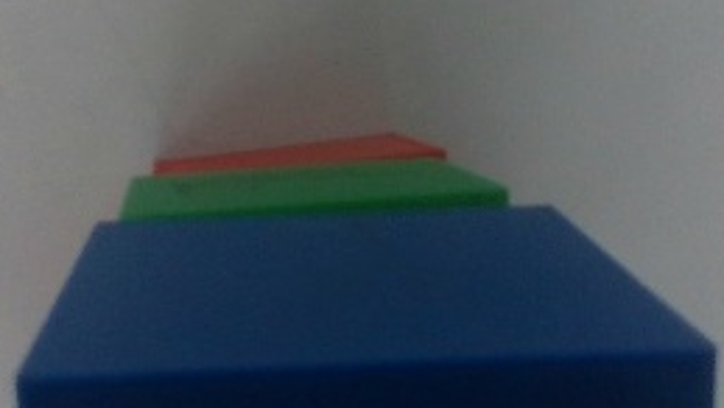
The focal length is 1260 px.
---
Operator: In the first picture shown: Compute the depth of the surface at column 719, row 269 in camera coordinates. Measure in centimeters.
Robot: 26.8 cm
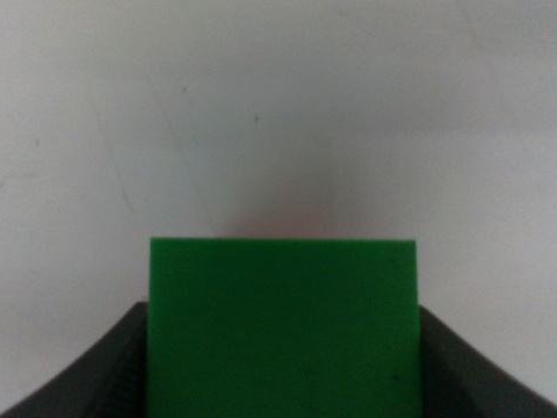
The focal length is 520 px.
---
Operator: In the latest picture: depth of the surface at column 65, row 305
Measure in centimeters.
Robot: 18.9 cm
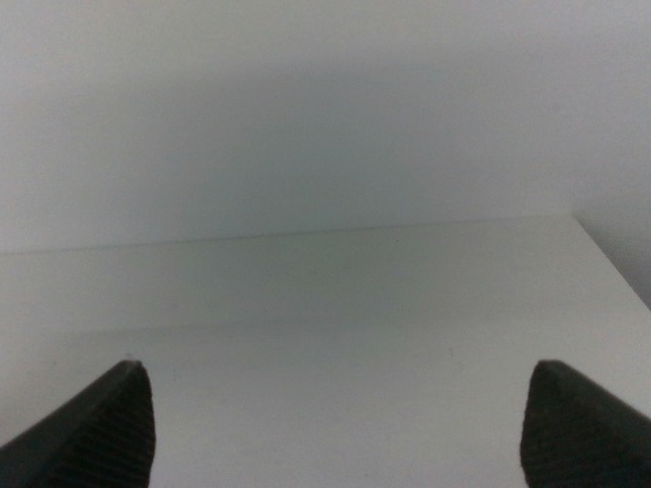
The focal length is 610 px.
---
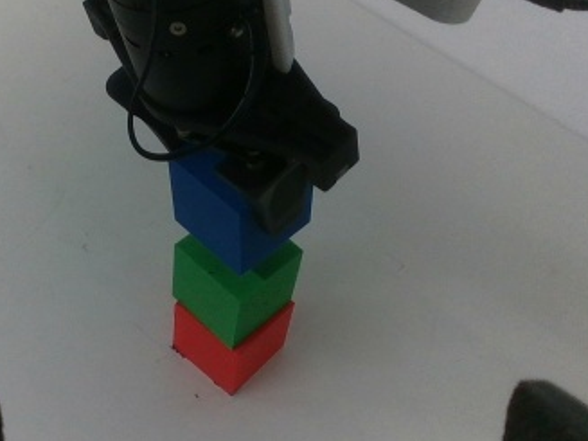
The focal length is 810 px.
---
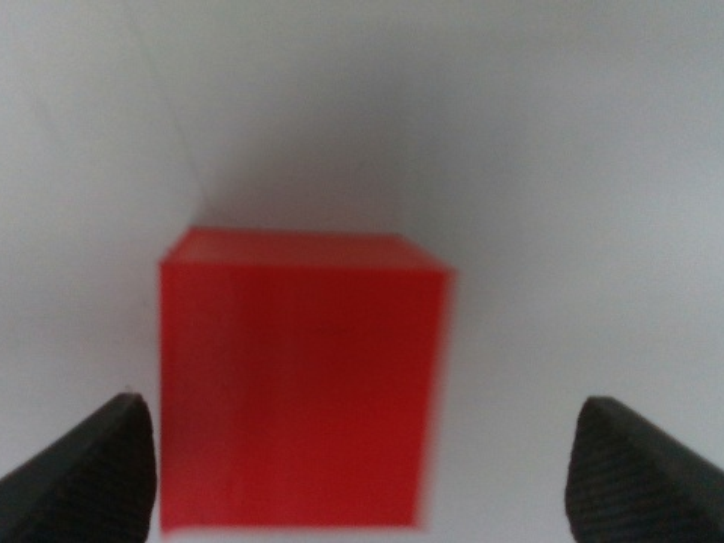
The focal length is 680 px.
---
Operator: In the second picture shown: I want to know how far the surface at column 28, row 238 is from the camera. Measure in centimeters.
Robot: 18.8 cm
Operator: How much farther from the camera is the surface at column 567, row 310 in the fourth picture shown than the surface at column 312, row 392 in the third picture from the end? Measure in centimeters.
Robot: 16.5 cm
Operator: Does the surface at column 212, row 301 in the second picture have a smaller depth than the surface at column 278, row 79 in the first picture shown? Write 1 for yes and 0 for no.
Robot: 1
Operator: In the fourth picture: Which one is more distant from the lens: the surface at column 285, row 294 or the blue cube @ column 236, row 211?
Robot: the surface at column 285, row 294
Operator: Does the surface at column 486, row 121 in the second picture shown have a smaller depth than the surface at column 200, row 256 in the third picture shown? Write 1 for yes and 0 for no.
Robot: 1
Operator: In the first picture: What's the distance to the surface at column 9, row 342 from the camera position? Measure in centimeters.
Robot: 25.0 cm
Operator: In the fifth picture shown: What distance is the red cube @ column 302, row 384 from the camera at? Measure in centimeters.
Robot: 12.9 cm
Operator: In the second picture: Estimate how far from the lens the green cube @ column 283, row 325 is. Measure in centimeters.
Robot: 10.6 cm
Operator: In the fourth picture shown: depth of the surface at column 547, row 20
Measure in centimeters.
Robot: 67.0 cm
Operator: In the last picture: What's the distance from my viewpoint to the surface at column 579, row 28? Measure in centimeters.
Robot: 16.5 cm
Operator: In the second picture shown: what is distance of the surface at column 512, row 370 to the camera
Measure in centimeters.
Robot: 21.3 cm
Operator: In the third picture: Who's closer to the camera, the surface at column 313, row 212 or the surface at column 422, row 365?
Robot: the surface at column 422, row 365
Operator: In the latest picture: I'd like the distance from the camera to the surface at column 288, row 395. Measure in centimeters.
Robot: 12.9 cm
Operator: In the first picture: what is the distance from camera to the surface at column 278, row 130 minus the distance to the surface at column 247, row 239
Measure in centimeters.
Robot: 10.3 cm
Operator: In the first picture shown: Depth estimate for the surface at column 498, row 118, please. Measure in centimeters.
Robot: 25.9 cm
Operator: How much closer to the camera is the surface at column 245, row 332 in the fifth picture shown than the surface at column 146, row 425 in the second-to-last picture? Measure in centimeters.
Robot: 34.9 cm
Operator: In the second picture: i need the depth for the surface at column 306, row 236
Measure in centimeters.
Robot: 20.4 cm
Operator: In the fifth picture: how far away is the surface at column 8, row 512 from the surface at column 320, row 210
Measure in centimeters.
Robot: 10.6 cm
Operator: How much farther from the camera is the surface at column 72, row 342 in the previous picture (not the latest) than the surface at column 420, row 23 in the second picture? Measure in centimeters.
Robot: 27.9 cm
